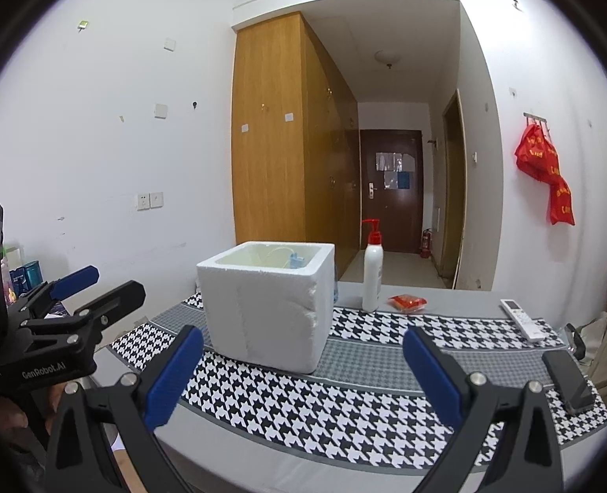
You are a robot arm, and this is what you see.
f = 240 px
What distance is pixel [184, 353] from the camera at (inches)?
3.4in
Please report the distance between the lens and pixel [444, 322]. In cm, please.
42.7cm
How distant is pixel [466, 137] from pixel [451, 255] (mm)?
1452mm
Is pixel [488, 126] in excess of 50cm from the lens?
yes
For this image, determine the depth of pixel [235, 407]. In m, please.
0.254m
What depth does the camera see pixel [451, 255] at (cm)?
250.3cm
